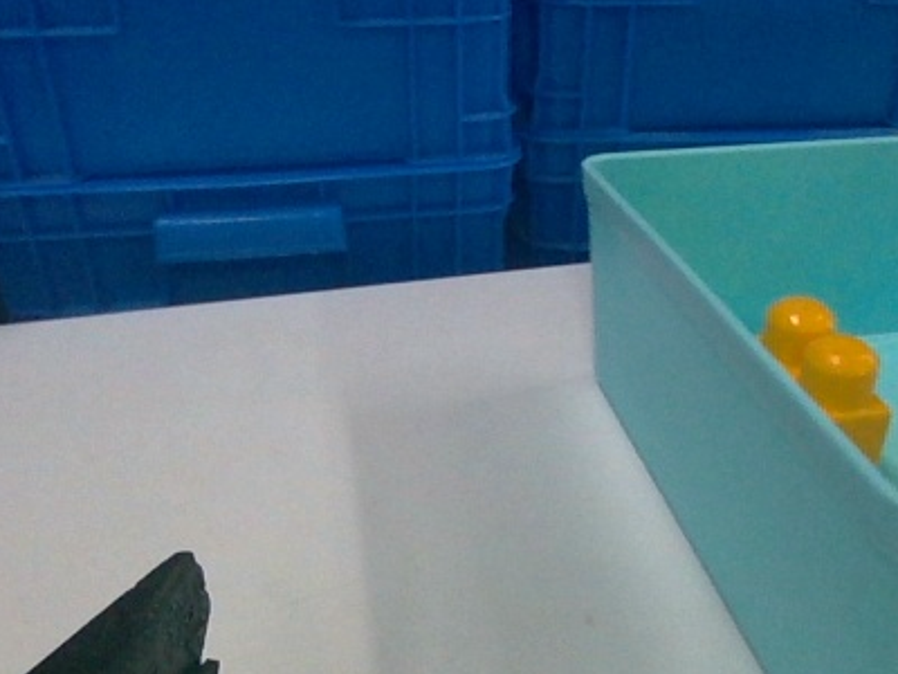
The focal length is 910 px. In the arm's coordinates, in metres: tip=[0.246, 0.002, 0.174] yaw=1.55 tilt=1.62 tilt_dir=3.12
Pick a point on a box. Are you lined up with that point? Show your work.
Box: at (753, 542)
Where the gripper would land, going straight down: below the picture
Gap right in the picture: about 0.063 m
Gap up in the picture: about 0.131 m
Picture right, in the arm's axes = (cos(yaw), sin(yaw)) = (cos(1.55), sin(1.55)) = (0.021, 1.000)
Picture up, in the arm's axes = (-sin(yaw), cos(yaw)) = (-1.000, 0.021)
Move = gap right * picture right + gap up * picture up = 0.063 * (0.021, 1.000) + 0.131 * (-1.000, 0.021) = (-0.130, 0.066) m
Target = tip + move = (0.246, 0.002) + (-0.130, 0.066) = (0.116, 0.068) m
Length of the move = sqrt((-0.130)^2 + 0.066^2) = 0.146 m
Lined up (within 0.02 m)? 0.146 >= 0.02, so no
